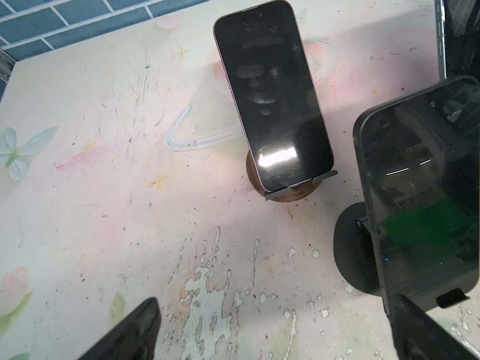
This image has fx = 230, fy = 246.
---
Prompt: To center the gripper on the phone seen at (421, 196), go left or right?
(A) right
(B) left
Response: A

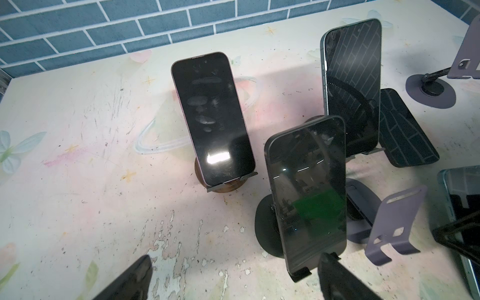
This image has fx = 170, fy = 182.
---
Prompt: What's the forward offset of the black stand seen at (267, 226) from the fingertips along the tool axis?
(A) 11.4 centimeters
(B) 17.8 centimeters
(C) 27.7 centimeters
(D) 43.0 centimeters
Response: A

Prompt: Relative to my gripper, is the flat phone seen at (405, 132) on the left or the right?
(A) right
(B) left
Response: A

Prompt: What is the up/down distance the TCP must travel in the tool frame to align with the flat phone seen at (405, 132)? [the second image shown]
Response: 0.5 centimeters up

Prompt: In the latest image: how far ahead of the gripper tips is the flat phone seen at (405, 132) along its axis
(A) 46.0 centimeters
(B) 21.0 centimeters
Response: B

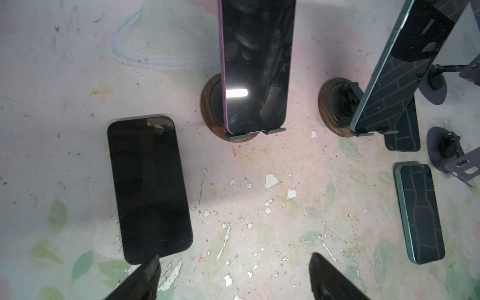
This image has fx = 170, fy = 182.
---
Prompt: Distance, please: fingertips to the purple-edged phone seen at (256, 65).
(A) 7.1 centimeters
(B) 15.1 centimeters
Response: B

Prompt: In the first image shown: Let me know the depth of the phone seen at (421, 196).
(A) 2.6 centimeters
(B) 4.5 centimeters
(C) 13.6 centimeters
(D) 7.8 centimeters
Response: C

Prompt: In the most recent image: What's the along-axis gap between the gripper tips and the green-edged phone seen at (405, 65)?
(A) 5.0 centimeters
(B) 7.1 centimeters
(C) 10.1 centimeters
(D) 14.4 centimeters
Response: D

